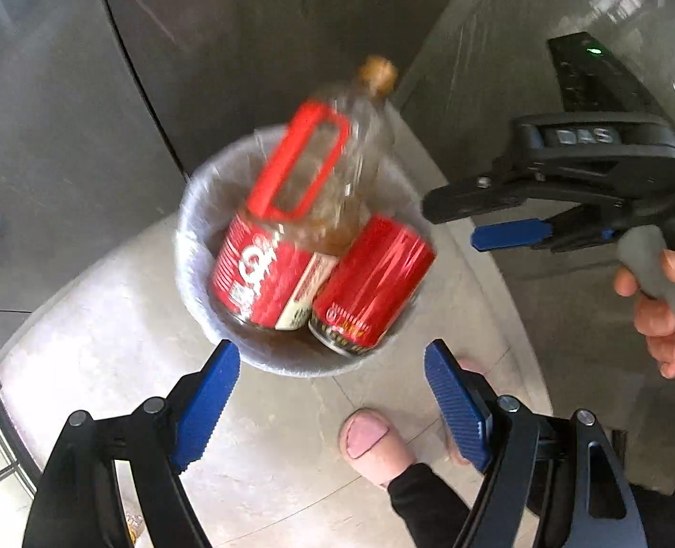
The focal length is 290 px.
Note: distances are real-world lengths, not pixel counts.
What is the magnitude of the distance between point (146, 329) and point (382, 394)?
31.6 cm

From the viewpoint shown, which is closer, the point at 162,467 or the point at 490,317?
the point at 162,467

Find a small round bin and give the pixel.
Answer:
[196,214]

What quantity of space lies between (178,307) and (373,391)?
27.0 centimetres

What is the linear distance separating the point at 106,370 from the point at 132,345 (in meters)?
0.06

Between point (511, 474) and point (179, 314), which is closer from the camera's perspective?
point (511, 474)

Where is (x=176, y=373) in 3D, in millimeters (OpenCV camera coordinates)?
(-201, 125, 314)

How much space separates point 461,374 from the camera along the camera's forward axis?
0.09m

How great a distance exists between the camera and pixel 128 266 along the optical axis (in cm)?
30.7

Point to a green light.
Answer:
[594,50]

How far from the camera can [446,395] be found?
0.286 ft

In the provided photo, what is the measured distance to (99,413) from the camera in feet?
0.89

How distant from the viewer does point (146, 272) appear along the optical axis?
31.4cm

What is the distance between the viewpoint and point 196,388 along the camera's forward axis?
79 millimetres

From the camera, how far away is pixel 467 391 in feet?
0.25

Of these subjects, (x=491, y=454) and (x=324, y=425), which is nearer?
(x=491, y=454)

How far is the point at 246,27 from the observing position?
0.15 m

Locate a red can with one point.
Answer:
(373, 286)

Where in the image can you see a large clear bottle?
[332, 176]

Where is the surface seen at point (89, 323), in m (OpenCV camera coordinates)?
(-0.329, 0.066, 0.284)

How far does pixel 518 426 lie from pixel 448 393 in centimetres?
3.0
